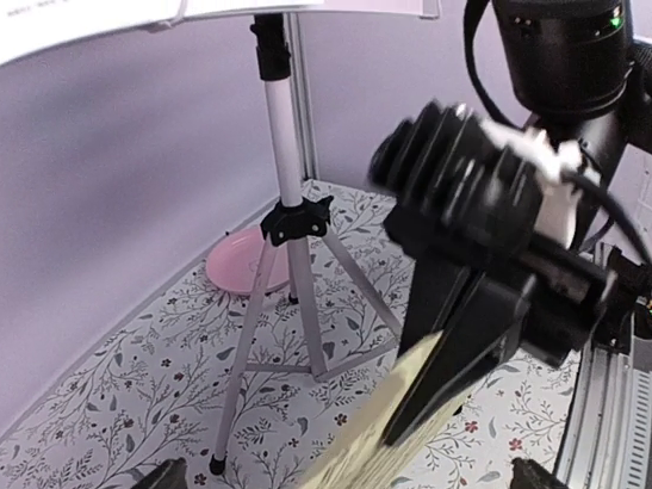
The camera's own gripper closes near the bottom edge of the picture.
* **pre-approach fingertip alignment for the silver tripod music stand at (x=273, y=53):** Left: 5 centimeters and up: 12 centimeters.
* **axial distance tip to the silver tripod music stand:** 24 centimeters.
